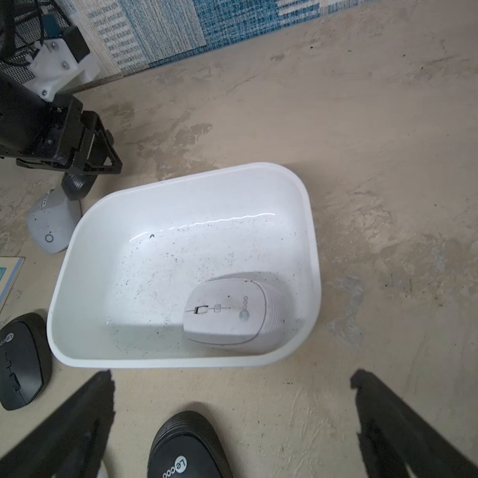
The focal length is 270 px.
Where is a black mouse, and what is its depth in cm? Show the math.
Location: (21, 355)
Edges: (13, 319), (29, 402)
Size in pixels = sqrt((29 - 13)**2 + (402 - 319)**2) = 85 px
True size ~ 8.9 cm
Depth = focal length * true size / size in pixels = 270 * 8.9 / 85 = 28.3 cm
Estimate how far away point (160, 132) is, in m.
0.438
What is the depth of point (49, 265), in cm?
37.8
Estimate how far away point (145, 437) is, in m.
0.244
